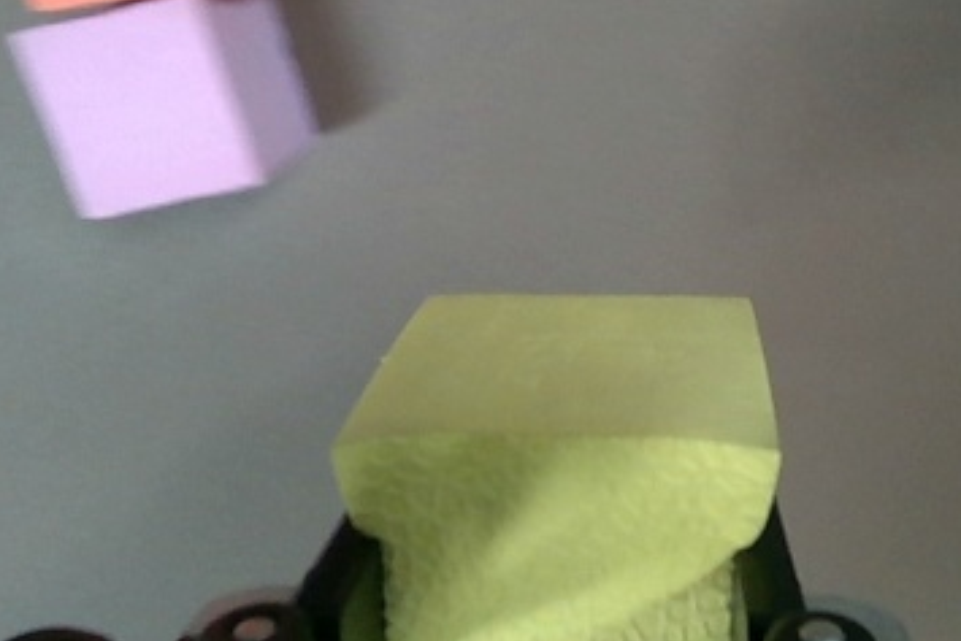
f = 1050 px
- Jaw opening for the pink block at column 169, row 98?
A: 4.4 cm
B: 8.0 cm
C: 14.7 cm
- B
